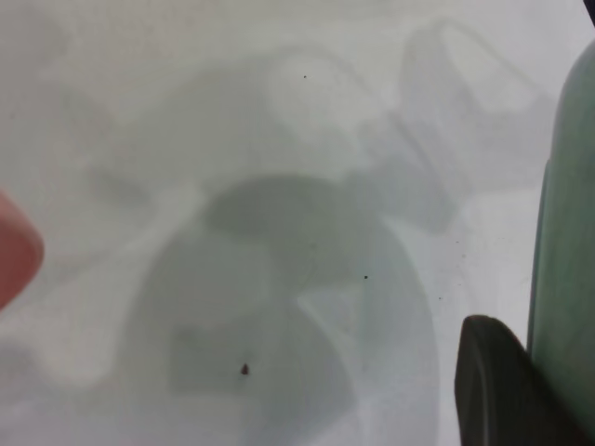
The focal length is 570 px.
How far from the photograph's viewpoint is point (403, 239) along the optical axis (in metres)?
0.34

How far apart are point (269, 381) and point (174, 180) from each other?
102 mm

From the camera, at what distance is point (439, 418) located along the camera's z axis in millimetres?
318

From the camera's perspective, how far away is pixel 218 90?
285mm

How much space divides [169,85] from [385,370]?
182mm

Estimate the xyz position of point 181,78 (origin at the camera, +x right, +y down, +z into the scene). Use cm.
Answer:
(-5.8, -7.3, 27.4)

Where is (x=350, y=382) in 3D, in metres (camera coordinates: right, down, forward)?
(0.024, 0.078, 0.289)

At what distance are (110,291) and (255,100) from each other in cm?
12.4

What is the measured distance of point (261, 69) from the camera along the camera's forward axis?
0.30 m

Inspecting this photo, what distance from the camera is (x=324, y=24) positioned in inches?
13.25

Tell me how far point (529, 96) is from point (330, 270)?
254mm

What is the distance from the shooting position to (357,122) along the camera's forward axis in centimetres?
33.4

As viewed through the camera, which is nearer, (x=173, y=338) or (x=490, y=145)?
(x=173, y=338)

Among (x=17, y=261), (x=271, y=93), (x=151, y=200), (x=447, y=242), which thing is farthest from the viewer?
(x=447, y=242)

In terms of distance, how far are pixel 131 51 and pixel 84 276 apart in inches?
4.18

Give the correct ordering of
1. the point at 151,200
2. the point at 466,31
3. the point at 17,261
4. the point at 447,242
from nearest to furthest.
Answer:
the point at 17,261 → the point at 151,200 → the point at 447,242 → the point at 466,31

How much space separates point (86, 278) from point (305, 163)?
0.13m

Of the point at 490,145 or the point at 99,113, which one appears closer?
the point at 99,113

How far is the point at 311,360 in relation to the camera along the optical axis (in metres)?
0.28

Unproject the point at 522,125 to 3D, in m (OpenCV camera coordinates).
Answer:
(0.164, -0.078, 0.432)

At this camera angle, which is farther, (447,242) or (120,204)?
(447,242)

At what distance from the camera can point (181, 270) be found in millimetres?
252

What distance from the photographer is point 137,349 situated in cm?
23.3
